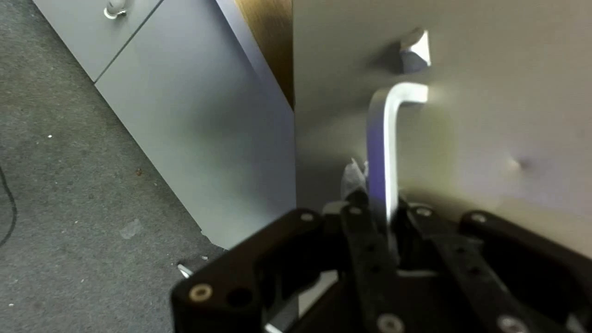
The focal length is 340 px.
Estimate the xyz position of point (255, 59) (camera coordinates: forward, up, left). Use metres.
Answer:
(0.369, 0.116, 0.046)

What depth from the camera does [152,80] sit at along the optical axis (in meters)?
0.626

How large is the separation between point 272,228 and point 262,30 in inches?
11.77

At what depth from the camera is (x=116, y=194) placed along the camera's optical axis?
39.62 inches

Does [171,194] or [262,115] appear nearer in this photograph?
[262,115]

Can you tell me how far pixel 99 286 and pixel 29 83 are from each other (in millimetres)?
589

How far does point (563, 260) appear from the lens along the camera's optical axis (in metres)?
0.100

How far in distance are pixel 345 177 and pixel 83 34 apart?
0.783 meters

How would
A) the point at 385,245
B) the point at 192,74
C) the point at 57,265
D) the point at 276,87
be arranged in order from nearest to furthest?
the point at 385,245
the point at 276,87
the point at 192,74
the point at 57,265

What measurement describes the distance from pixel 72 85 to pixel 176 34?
0.642 metres

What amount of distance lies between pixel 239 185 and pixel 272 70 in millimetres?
327

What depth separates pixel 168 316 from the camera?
7.5cm

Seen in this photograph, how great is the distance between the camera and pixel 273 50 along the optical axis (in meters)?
0.368

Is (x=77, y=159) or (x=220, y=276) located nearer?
(x=220, y=276)

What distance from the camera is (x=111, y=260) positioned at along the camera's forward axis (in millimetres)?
1005

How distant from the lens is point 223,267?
0.308 ft

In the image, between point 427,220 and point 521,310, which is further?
point 427,220

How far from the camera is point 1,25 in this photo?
33.64 inches

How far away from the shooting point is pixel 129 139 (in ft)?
3.364

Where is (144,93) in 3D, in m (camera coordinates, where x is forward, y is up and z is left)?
(0.691, 0.146, 0.312)

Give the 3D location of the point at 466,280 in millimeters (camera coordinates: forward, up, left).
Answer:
(84, -29, -42)

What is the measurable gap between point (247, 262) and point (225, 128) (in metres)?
0.473

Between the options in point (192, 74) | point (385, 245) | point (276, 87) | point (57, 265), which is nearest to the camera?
point (385, 245)
